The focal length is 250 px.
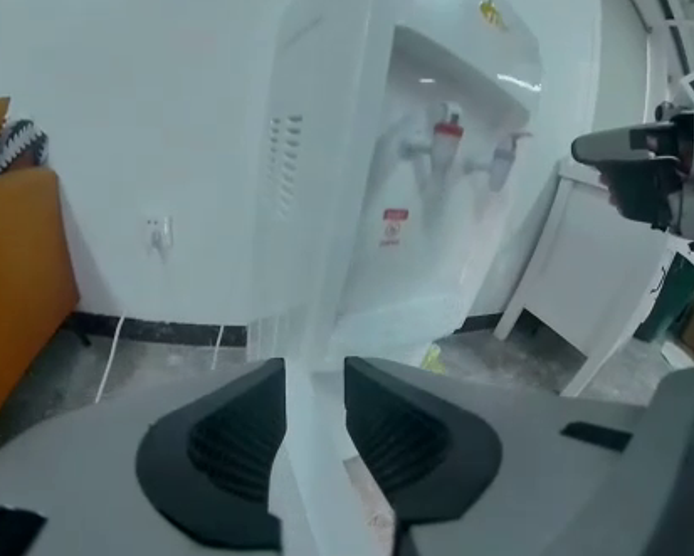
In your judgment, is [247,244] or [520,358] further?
[520,358]

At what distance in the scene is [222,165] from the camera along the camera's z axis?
17.79 inches

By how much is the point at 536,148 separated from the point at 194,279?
113.8cm

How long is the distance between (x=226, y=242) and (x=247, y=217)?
8.3cm

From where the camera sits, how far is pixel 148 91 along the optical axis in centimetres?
32.2

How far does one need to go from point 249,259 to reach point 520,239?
103.4cm

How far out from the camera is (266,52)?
1.152ft

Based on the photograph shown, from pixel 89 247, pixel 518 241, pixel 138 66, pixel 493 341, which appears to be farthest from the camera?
pixel 493 341

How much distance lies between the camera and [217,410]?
65mm

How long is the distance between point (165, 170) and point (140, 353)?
50.8cm

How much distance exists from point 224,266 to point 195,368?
298mm

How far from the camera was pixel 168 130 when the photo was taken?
1.242 ft

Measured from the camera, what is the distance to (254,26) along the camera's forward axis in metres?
0.313

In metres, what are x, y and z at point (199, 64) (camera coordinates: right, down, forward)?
(-0.277, -0.397, 0.325)

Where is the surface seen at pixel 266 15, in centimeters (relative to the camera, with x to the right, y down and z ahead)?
(-14.4, -48.9, 30.8)

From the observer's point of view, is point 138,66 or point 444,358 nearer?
point 138,66

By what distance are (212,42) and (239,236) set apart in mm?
416

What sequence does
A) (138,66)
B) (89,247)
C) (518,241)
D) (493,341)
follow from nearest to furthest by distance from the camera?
(138,66)
(89,247)
(518,241)
(493,341)

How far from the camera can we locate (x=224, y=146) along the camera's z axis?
1.419ft

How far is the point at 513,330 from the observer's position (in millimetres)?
1286

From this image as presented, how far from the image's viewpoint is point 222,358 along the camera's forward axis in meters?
0.666

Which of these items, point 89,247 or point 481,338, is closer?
point 89,247

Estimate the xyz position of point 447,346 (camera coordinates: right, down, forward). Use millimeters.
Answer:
(436, 305, 1080)
